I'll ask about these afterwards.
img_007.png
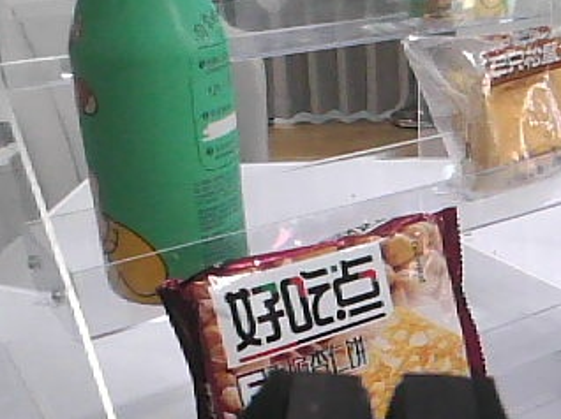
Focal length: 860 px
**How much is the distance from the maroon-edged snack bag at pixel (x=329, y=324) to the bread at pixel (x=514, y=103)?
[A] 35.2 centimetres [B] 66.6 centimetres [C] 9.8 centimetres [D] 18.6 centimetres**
[D] 18.6 centimetres

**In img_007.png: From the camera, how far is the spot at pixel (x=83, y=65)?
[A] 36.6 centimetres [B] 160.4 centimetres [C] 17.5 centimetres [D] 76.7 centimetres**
[A] 36.6 centimetres

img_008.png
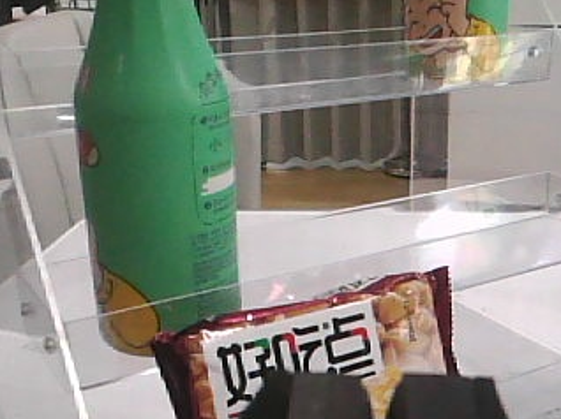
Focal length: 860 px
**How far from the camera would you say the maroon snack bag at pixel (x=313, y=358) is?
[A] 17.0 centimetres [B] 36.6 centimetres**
[B] 36.6 centimetres

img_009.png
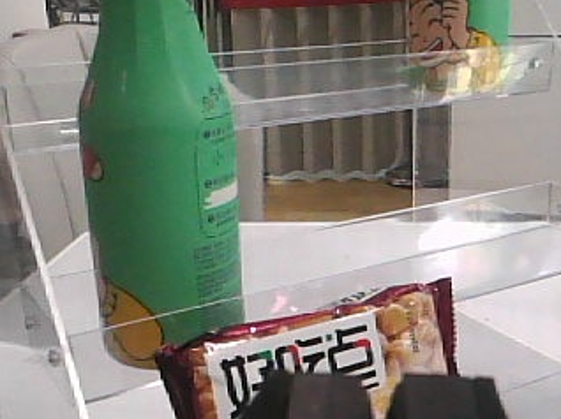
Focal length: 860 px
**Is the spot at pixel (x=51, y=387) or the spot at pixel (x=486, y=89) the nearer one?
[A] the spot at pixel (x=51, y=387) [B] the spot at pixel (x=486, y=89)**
[B] the spot at pixel (x=486, y=89)

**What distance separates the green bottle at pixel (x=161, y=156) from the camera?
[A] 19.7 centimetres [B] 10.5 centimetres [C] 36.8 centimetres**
[C] 36.8 centimetres

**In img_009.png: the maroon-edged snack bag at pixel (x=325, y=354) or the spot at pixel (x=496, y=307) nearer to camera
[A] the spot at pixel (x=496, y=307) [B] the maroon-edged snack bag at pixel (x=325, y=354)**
[B] the maroon-edged snack bag at pixel (x=325, y=354)

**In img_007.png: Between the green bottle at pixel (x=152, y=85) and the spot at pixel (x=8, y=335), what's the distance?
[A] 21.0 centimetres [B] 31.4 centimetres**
[B] 31.4 centimetres

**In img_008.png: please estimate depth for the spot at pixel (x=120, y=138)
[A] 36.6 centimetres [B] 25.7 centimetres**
[A] 36.6 centimetres

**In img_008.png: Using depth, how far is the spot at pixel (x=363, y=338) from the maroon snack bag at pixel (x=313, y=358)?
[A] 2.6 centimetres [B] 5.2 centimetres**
[A] 2.6 centimetres

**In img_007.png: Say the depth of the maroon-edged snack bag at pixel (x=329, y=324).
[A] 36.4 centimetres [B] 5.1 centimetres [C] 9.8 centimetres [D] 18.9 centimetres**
[A] 36.4 centimetres

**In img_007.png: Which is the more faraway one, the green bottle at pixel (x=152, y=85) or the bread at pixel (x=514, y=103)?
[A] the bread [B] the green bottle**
[A] the bread

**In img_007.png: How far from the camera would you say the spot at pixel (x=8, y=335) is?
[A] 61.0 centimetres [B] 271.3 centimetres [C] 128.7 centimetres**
[A] 61.0 centimetres

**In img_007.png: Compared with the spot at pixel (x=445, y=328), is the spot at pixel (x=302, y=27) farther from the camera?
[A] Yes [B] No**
[A] Yes

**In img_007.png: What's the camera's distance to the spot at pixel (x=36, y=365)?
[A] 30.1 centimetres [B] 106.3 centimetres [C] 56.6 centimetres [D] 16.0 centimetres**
[C] 56.6 centimetres

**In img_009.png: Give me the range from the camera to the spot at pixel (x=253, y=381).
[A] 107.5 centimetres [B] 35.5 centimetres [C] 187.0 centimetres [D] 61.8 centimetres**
[B] 35.5 centimetres

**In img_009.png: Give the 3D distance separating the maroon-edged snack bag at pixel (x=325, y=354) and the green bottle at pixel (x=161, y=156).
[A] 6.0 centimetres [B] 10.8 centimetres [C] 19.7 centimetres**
[B] 10.8 centimetres

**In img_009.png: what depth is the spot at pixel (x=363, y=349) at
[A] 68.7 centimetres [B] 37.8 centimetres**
[B] 37.8 centimetres

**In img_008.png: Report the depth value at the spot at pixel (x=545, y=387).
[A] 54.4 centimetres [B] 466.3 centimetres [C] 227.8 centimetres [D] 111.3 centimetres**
[A] 54.4 centimetres

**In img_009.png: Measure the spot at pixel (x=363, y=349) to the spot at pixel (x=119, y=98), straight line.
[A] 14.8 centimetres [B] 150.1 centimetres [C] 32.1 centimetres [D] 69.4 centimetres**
[A] 14.8 centimetres

